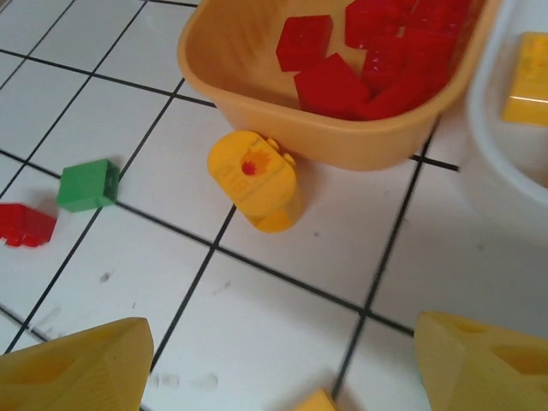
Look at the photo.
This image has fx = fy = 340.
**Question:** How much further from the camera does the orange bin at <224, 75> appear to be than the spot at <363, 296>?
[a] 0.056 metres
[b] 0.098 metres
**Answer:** a

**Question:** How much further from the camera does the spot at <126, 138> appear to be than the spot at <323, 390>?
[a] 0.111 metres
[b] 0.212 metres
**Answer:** a

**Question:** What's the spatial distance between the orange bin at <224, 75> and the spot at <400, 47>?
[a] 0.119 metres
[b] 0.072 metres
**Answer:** a

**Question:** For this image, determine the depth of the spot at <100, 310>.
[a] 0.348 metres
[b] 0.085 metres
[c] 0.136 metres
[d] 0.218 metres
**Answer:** d

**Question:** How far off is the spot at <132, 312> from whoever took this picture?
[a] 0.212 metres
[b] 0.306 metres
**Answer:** a

